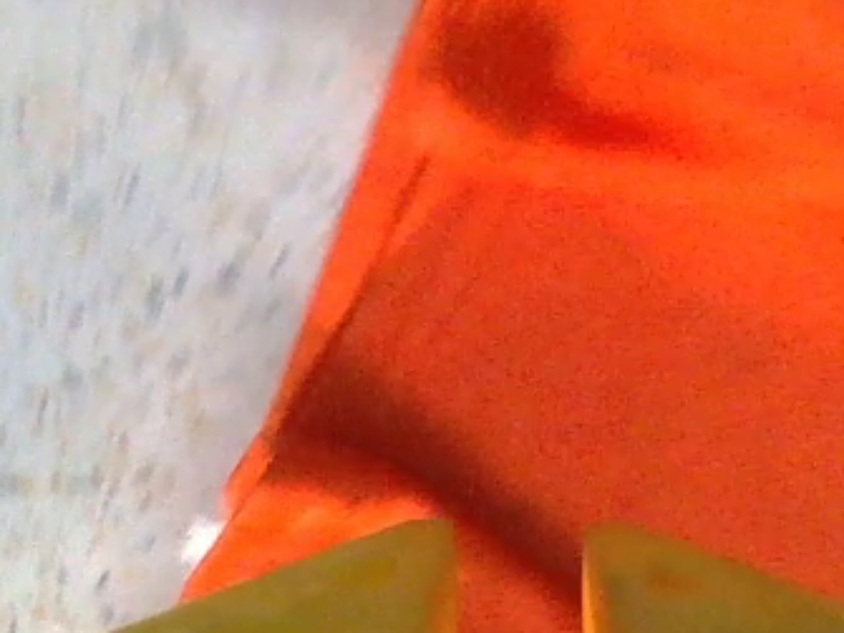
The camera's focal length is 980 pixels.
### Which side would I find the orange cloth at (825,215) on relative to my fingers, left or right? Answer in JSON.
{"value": "right"}

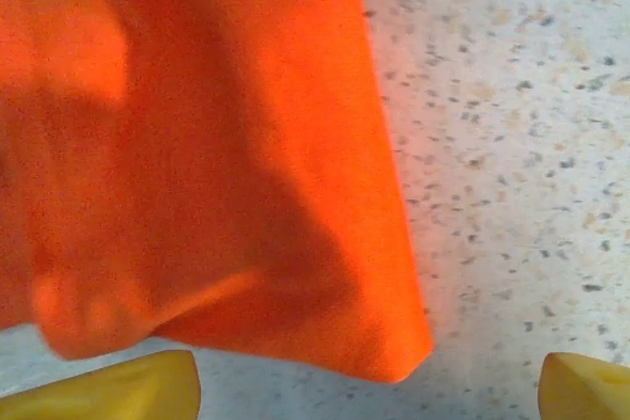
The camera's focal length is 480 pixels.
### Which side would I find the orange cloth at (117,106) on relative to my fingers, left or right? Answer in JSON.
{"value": "left"}

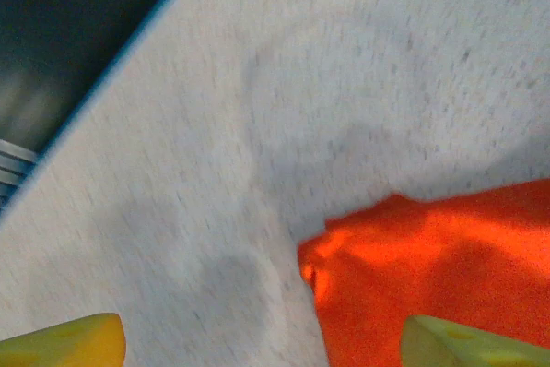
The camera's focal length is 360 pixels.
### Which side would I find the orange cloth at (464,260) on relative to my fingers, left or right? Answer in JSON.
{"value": "right"}

